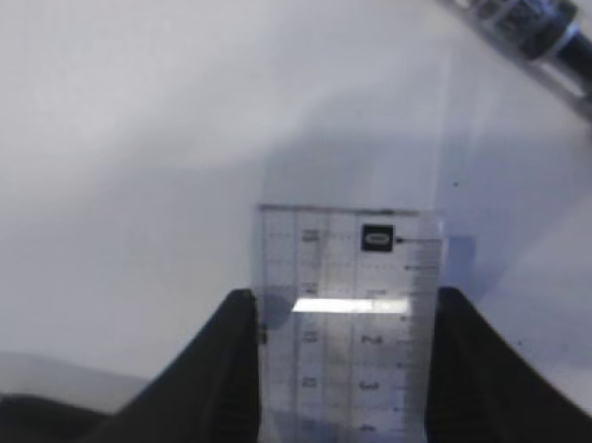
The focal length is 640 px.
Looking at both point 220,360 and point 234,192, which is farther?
point 234,192

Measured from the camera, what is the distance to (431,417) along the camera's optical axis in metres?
0.110

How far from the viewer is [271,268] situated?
0.107m

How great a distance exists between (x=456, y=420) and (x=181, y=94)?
0.072 m

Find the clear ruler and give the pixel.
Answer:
(348, 328)

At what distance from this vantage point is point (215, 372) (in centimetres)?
8.9

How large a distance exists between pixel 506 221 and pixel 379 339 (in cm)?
3.4

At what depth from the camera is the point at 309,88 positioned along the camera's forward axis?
11.4 cm

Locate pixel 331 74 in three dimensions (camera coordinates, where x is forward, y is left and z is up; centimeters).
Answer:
(11.3, -0.6, 2.6)

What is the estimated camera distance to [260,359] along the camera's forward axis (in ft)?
0.366

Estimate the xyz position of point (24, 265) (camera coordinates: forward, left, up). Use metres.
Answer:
(0.132, 0.053, -0.008)

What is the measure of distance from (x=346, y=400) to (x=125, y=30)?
0.254 ft

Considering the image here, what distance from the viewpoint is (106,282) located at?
13.1 cm

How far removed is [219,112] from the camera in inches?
4.62

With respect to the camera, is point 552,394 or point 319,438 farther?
point 319,438

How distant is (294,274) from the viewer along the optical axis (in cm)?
10.7

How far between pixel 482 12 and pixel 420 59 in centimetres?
1.5
